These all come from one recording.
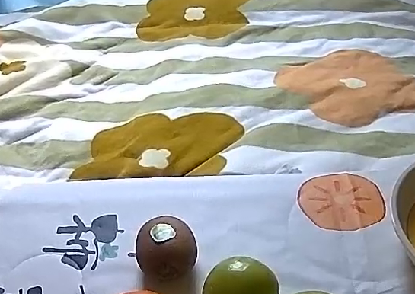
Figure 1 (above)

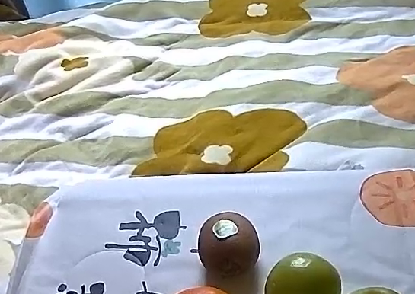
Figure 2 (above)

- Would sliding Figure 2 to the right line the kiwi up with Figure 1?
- no
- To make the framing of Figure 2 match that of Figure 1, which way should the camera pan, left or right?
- right
